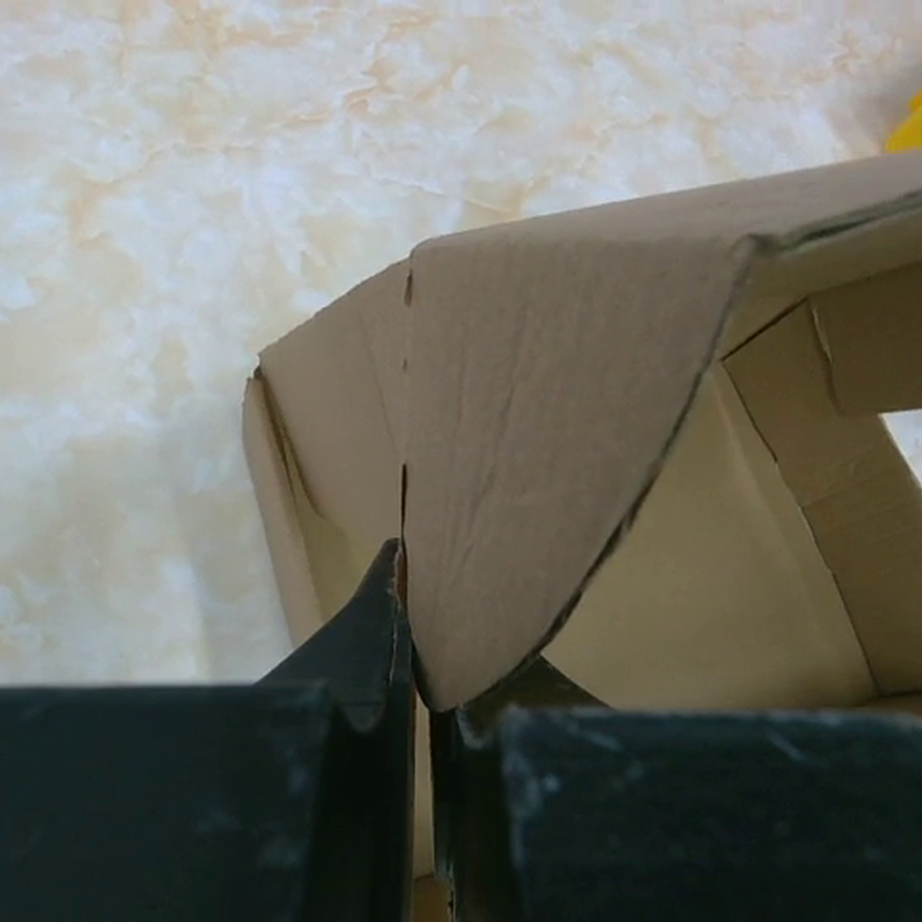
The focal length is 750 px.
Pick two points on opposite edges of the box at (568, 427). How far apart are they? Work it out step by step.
Physical span ≈ 26.8 cm
Opposite edges: (244, 427), (884, 427)
Span in pixels = 884 - 244 = 640 px
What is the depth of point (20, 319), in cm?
30.7
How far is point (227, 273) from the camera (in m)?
0.34
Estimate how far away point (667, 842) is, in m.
0.03
